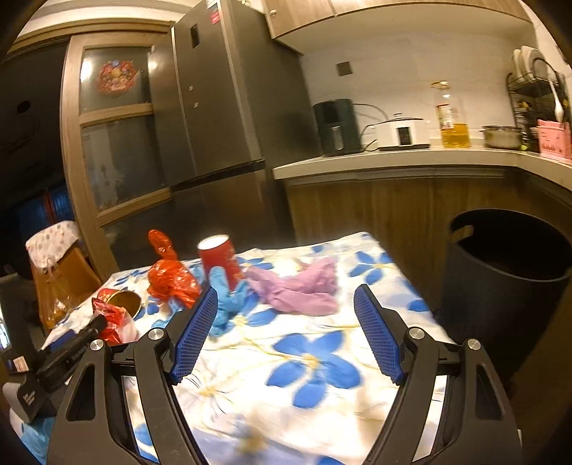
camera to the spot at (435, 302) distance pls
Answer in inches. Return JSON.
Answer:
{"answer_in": 30.0}
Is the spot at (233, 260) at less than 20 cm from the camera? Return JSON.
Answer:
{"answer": false}
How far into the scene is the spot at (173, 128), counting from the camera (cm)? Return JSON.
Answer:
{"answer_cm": 98.4}
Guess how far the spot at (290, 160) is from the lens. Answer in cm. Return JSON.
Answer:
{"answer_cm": 103.3}
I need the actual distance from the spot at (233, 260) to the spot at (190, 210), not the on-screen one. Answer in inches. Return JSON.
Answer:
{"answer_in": 37.1}
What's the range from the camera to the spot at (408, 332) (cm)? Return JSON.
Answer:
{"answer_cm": 6.9}
